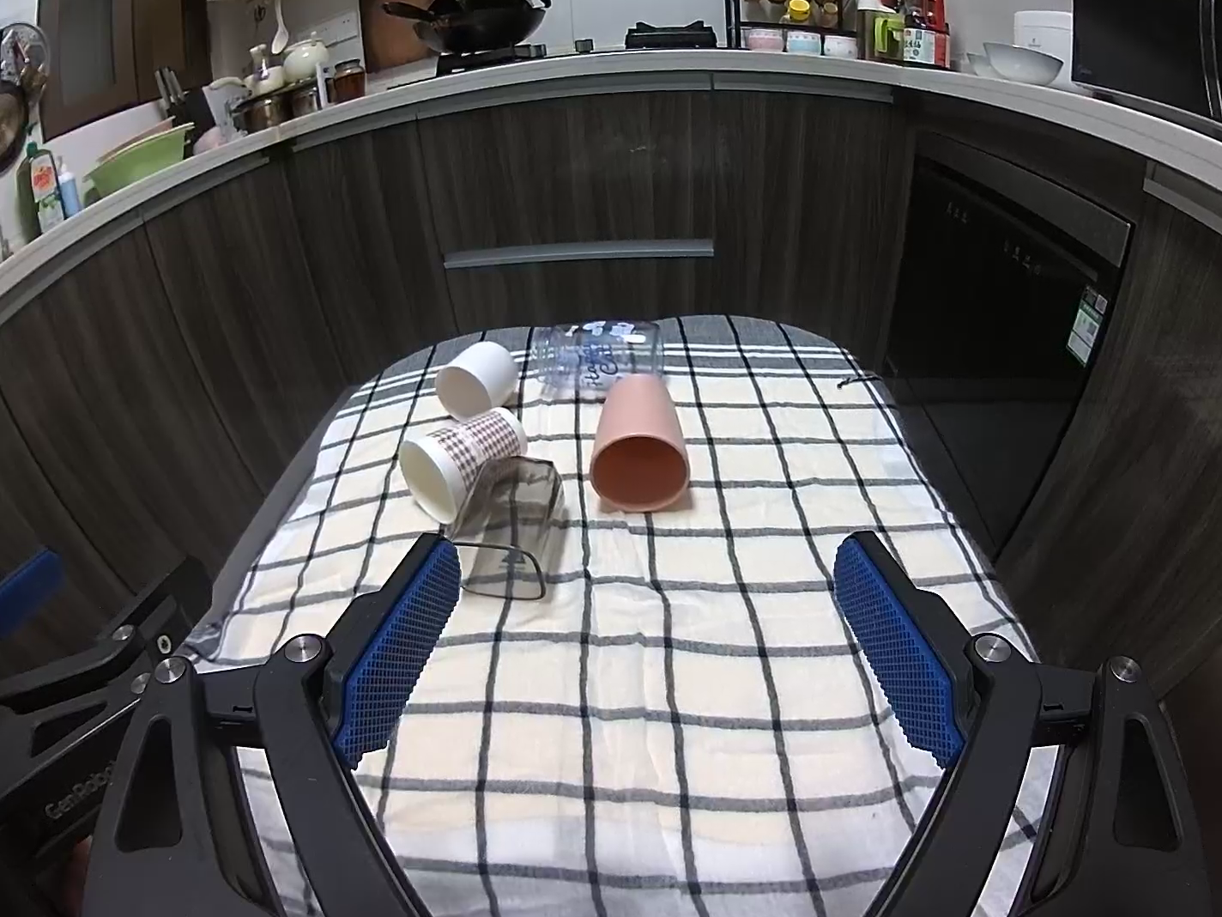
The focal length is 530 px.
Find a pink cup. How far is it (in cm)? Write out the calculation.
Pixel: (640, 470)
Edge pixels: (639, 373), (639, 511)
Span in the image = 511 - 373 = 138 px
Real span ≈ 11.7 cm
Depth = focal length × real span / span in the image = 530 × 11.7 / 138 = 44.9 cm
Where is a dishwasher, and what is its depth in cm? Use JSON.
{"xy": [1007, 283], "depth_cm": 60.8}
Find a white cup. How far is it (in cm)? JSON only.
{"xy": [478, 380], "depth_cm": 47.2}
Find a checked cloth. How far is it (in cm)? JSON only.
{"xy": [674, 737], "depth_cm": 25.3}
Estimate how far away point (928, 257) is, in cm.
86.8
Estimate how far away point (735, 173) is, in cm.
96.4
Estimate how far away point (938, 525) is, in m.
0.37
